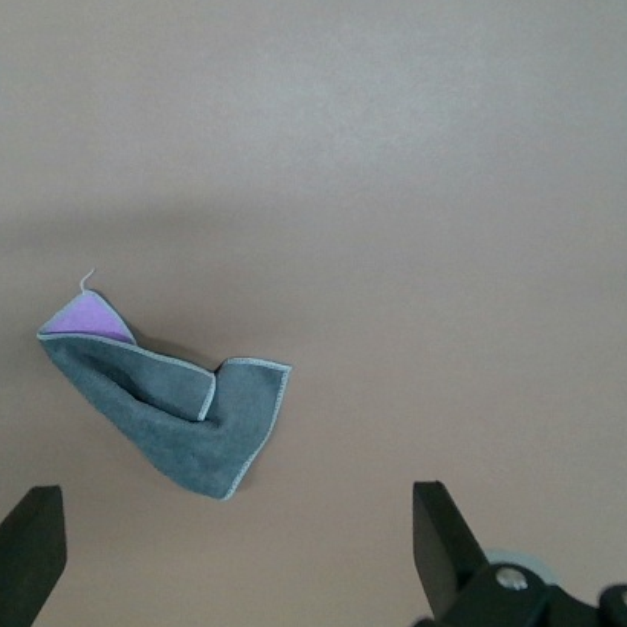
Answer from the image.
What is the Euclidean distance from the gripper fingertips to the towel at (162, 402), in m? Use a full sentence.
Measured at the fingertips, my distance to the towel is 0.39 meters.
